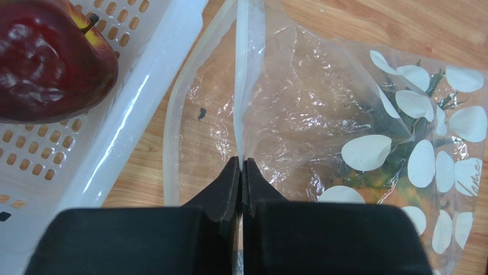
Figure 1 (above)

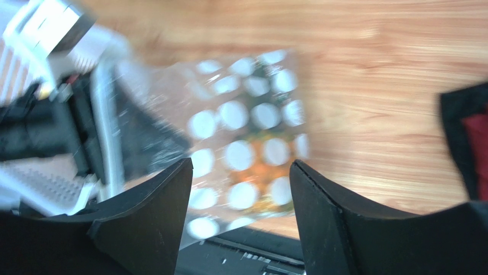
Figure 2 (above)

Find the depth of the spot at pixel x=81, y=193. 33.0 centimeters
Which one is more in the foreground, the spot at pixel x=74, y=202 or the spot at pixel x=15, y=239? The spot at pixel x=15, y=239
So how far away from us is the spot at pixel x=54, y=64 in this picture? 20.0 centimeters
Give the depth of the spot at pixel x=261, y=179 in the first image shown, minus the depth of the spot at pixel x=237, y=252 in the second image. -26.1 centimeters
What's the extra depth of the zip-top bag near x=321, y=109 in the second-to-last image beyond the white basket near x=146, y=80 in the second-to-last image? 12.9 centimeters
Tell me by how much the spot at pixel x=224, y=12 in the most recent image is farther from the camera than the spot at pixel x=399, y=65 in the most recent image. 7.2 centimeters
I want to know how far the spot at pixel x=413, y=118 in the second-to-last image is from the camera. 24.2 centimeters
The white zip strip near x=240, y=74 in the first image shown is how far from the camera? 20.2 centimeters
